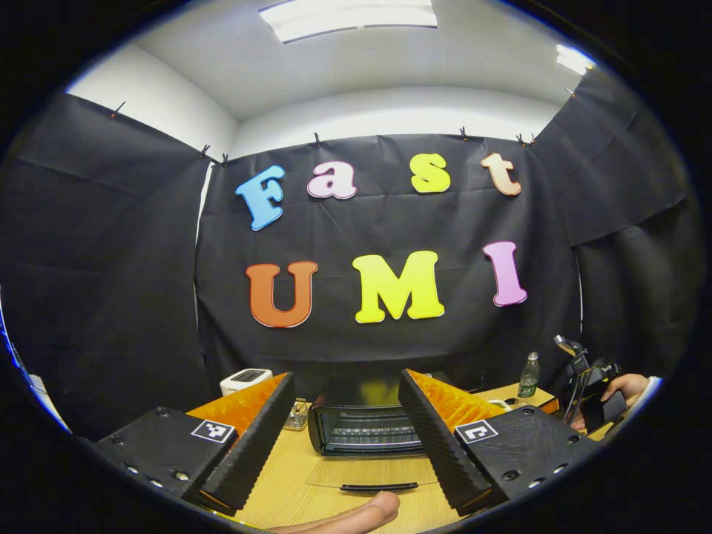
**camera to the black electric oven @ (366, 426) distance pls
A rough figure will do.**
~48 cm

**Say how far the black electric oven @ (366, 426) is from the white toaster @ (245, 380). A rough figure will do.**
~37 cm

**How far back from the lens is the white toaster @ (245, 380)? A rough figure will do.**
~57 cm

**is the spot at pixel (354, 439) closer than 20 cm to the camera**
No

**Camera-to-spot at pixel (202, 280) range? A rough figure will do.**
~87 cm

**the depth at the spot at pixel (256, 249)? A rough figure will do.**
~96 cm

